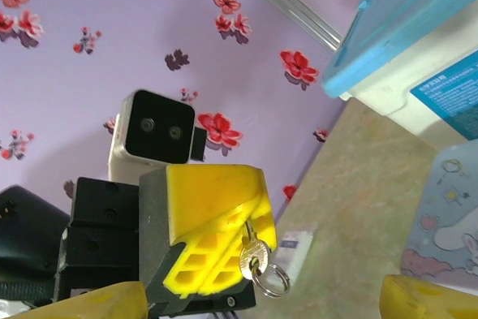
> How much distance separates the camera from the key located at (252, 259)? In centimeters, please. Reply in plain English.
Somewhere near 11.9 centimetres.
